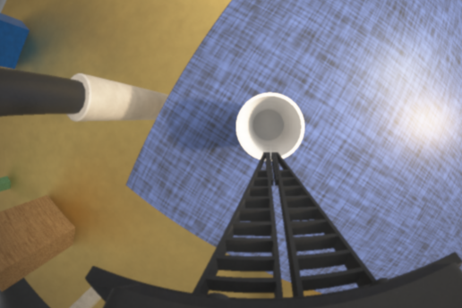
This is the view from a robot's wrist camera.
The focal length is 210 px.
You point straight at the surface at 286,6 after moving 4 cm right and 15 cm up.
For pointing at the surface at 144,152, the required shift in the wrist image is down.
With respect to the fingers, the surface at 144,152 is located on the left.
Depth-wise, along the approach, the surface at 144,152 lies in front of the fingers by 15 cm.
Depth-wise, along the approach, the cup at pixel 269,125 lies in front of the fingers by 15 cm.
